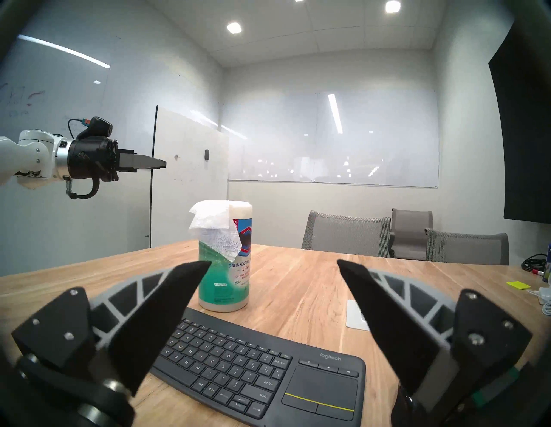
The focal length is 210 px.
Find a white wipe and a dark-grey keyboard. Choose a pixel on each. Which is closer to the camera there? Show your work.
White wipe: pixel (213, 226), depth ≈ 36.2 cm
Dark-grey keyboard: pixel (251, 375), depth ≈ 22.3 cm
Comparison: 22.3 < 36.2
Closer: dark-grey keyboard
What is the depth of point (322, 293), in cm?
50.7
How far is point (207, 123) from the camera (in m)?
2.94
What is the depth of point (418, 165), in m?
2.26
